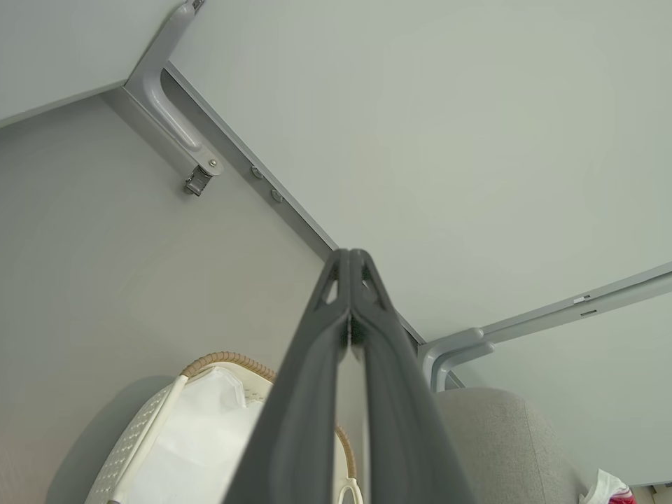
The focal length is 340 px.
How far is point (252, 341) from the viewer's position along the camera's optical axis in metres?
0.628

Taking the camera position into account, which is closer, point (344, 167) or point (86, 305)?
point (86, 305)

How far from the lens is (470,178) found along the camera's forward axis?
0.657 m

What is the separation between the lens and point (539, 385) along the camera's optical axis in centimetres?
98.3

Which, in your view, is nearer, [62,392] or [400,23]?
[62,392]

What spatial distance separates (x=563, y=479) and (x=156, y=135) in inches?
37.15

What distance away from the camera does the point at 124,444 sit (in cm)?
35.2

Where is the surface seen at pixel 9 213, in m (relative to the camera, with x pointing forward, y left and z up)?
(0.424, 0.421, 0.050)

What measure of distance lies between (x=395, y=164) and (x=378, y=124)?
0.286 feet

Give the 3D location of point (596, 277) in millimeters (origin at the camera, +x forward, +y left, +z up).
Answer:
(732, -571, -56)

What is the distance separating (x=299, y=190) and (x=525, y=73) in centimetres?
47.1

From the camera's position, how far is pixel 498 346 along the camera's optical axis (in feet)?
3.038

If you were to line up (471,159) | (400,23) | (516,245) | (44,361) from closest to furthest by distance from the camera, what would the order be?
(44,361) → (400,23) → (471,159) → (516,245)

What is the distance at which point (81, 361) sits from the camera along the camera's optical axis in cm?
42.3

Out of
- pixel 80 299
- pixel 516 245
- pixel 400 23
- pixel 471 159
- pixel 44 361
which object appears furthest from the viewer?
pixel 516 245

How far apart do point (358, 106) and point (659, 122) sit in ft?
1.643

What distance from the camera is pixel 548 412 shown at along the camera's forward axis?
1045 millimetres

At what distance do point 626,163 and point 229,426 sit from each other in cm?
77.7

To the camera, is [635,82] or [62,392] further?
[635,82]

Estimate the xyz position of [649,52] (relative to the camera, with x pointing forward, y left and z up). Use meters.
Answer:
(0.471, -0.469, 0.298)

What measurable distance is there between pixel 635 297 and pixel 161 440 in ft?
3.110

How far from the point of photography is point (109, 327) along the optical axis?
463mm

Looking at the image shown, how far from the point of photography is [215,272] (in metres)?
0.628
